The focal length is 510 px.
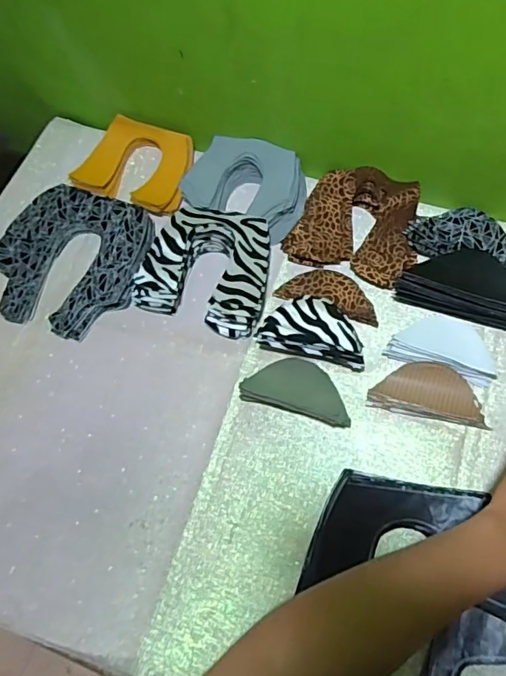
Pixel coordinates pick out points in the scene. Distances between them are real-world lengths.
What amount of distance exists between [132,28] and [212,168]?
0.18 m

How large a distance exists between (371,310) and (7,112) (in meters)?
0.64

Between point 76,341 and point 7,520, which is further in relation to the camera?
point 76,341

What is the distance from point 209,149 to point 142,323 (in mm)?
254

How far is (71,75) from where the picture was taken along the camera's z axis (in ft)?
2.23

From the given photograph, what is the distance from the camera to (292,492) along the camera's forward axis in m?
0.56

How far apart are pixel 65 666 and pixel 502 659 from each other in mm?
1046

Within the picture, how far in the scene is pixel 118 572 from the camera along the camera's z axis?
552 millimetres

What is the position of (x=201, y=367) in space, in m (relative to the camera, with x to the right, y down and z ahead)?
(-0.059, 0.032, 0.620)

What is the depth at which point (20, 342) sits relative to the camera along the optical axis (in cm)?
66.4

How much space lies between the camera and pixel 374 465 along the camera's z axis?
0.55 meters

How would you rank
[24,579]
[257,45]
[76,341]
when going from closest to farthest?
[257,45]
[24,579]
[76,341]

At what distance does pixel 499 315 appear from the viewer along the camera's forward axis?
551 mm

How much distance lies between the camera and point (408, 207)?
59.5 centimetres

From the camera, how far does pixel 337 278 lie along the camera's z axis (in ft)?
1.99

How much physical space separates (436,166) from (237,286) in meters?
0.29

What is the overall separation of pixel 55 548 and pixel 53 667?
2.690 feet

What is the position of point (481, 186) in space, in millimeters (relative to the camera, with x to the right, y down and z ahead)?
(284, -188, 590)

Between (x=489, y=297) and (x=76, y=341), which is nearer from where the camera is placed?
(x=489, y=297)

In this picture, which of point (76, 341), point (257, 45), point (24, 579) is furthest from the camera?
point (76, 341)

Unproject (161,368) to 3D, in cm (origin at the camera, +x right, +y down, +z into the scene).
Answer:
(-10.7, 3.3, 62.7)

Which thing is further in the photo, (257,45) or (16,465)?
(16,465)

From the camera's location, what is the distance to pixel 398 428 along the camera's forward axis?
560mm
